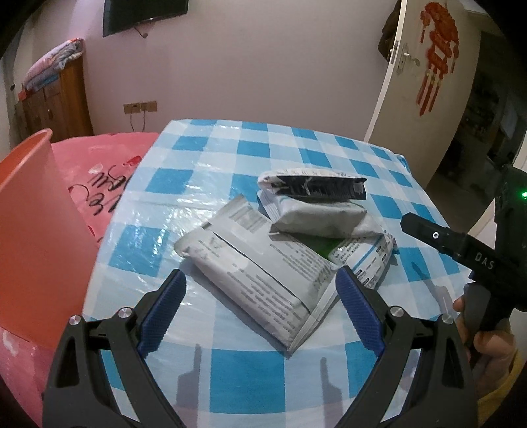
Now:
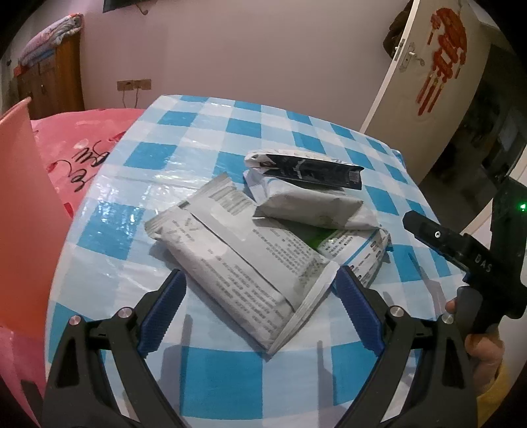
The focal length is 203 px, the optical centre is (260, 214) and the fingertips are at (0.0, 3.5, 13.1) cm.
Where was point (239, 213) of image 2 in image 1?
[256, 230]
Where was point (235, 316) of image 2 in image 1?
[258, 319]
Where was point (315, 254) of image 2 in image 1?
[325, 262]
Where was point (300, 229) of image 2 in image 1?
[312, 241]
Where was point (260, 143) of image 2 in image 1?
[270, 163]
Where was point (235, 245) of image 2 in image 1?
[255, 258]
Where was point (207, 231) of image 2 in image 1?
[229, 248]
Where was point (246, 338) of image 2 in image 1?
[269, 339]
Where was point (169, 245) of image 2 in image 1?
[197, 261]
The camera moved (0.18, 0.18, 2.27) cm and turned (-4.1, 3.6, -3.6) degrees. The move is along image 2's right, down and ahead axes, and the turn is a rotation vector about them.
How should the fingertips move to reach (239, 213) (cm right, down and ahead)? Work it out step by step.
In image 1: (256, 230)
Lens distortion: small
Corrected for the turn = (256, 230) rotated by (4.1, -3.6, 3.6) degrees = (243, 215)
Parallax in x = 243 - 239 = 4 px, too small to triangulate
Depth: about 16.1 cm
Right of the camera = (x - centre x) * depth / focal length = (239 - 260) * 16.1 / 203 = -1.7 cm
Down from the camera = (y - centre y) * depth / focal length = (213 - 214) * 16.1 / 203 = -0.1 cm
From the fingertips = (right, down, depth) - fingertips = (-1.7, -0.1, 16.1) - (0.0, 3.5, 13.1) = (-1.7, -3.6, 3.0) cm
If I closed now, would that point be between the fingertips? no
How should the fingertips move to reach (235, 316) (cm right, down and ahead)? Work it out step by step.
In image 1: (258, 319)
Lens distortion: too large to triangulate
Depth: about 12.2 cm
Right of the camera: about -1.7 cm
Down from the camera: about 6.8 cm
From the fingertips = (right, down, depth) - fingertips = (-1.7, 6.8, 12.2) - (0.0, 3.5, 13.1) = (-1.7, 3.3, -0.9) cm
If I closed now, would that point be between the fingertips? no
